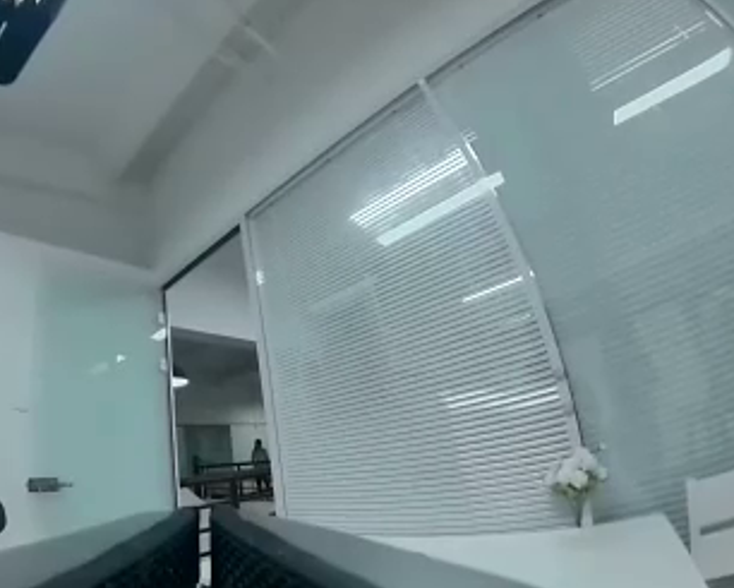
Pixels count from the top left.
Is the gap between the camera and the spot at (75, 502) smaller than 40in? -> No
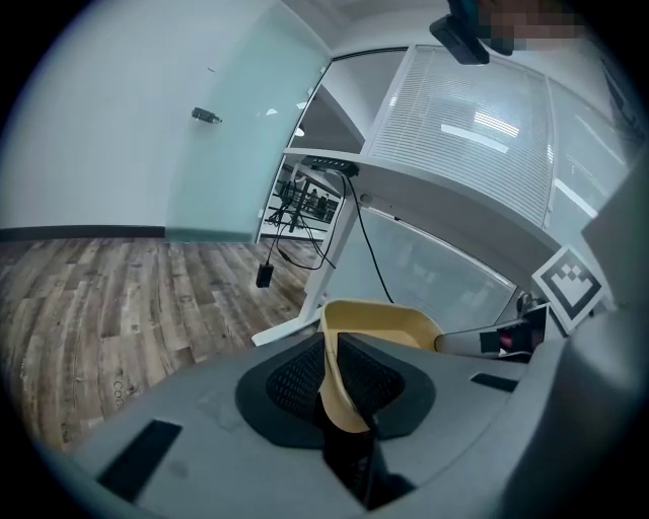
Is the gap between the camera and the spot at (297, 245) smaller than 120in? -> Yes
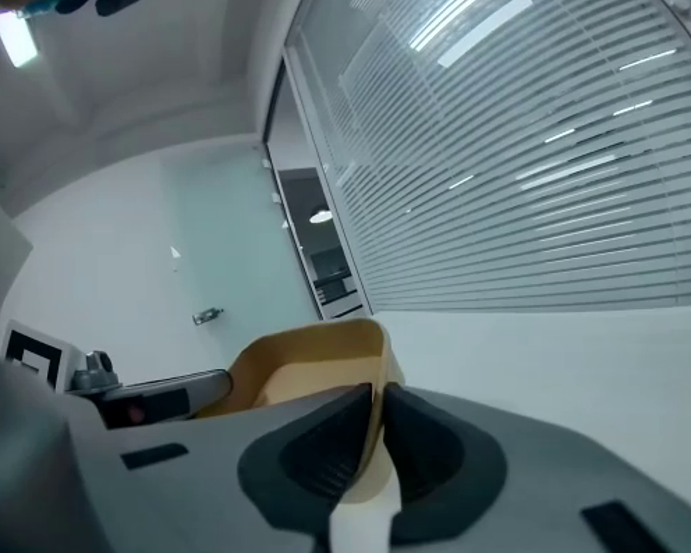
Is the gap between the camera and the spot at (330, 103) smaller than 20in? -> No
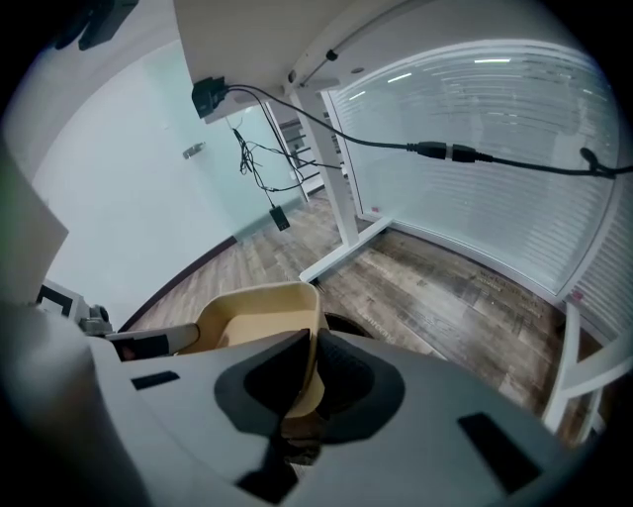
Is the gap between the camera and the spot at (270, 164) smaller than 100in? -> Yes
